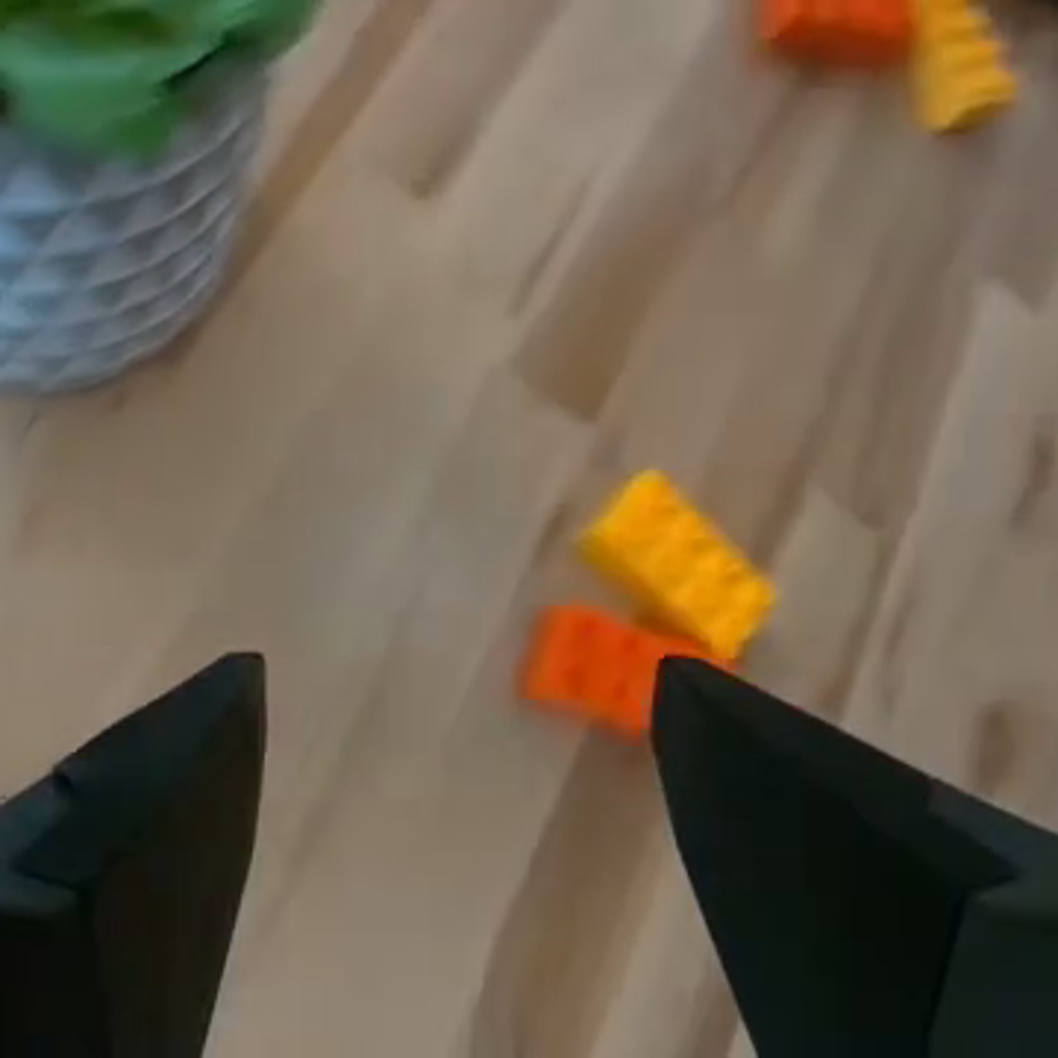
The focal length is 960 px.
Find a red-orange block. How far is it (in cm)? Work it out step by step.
Location: (595, 656)
Edge pixels: (598, 722), (630, 627)
Size in the image = sqrt((630 - 598)**2 + (722 - 627)**2) = 100 px
Actual size ~ 3.2 cm
Distance = focal length * actual size / size in the image = 960 * 3.2 / 100 = 30.7 cm
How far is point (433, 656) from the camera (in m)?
0.312
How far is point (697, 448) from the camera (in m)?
0.359
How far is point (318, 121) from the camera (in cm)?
35.2
